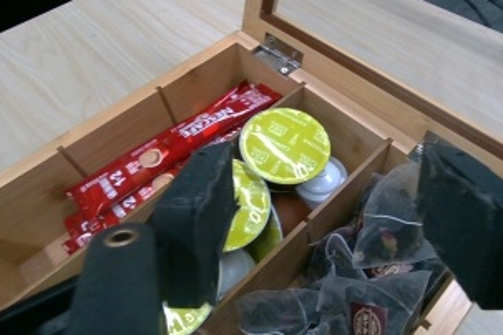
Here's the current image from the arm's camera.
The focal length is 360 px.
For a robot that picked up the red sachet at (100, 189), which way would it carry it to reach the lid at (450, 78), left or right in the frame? right
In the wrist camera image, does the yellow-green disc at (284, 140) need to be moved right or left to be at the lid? right
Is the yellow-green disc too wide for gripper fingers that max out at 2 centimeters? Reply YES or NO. YES
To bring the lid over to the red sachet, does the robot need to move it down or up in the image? down
